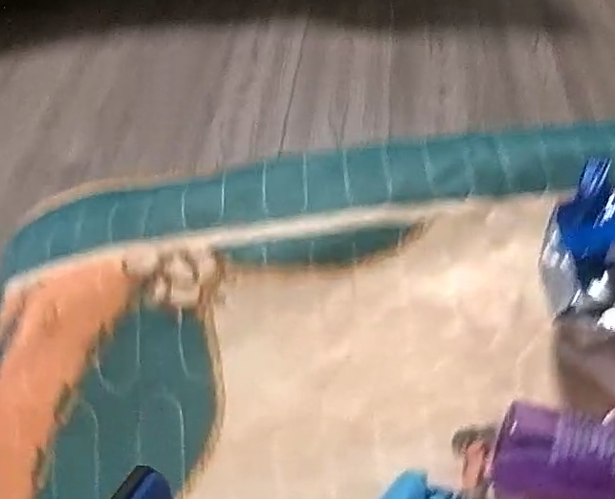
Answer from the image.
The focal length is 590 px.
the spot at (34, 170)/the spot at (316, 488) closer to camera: spot at (316, 488)
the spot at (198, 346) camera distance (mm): 239
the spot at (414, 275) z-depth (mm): 245
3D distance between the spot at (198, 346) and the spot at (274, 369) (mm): 34
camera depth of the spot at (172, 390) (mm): 230
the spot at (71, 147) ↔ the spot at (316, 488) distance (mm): 616
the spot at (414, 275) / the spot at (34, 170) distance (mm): 598
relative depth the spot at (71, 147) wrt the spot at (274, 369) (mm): 464
